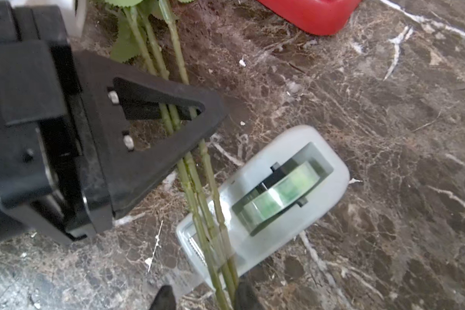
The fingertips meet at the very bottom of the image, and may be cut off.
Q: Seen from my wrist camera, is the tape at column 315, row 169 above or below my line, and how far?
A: up 0.2 inches
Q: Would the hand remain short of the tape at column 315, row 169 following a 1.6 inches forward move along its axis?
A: yes
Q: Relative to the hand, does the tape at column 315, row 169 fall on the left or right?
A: right
